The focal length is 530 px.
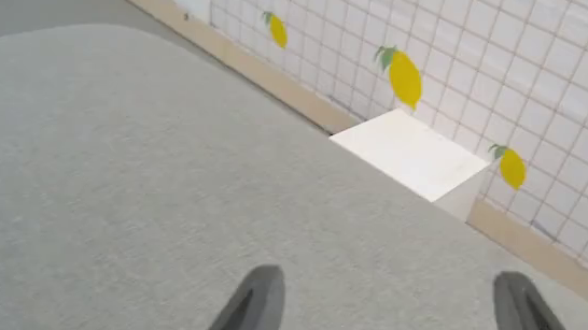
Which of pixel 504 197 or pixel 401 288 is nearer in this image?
pixel 401 288

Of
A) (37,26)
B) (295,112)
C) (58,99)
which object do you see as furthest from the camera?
(37,26)

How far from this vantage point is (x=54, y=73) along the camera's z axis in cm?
52.8

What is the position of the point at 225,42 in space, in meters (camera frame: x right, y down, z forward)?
(-0.157, -0.291, 1.369)

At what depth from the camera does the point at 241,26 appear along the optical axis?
1294 millimetres

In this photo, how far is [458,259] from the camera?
37.8 cm

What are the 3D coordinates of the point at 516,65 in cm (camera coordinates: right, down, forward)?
(35.0, -15.8, 82.3)

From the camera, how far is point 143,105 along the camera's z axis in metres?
0.494

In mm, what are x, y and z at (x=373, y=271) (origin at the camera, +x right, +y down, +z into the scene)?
(54, 72, 351)

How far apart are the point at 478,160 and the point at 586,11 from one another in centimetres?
29.4

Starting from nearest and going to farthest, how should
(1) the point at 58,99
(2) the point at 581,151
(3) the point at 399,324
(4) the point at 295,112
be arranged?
(3) the point at 399,324 → (1) the point at 58,99 → (2) the point at 581,151 → (4) the point at 295,112

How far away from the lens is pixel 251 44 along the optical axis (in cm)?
129.3

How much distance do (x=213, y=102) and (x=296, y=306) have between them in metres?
0.261

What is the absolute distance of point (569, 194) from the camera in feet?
2.683

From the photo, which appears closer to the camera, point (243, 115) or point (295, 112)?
point (243, 115)

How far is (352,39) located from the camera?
105.7cm

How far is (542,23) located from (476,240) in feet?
1.679

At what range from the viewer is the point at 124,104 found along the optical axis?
0.489 metres

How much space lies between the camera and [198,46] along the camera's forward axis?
1.467 m

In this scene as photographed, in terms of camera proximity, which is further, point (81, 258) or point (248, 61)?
point (248, 61)

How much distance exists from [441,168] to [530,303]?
823mm

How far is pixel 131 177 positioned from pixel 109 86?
0.480 feet

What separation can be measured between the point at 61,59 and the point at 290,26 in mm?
684
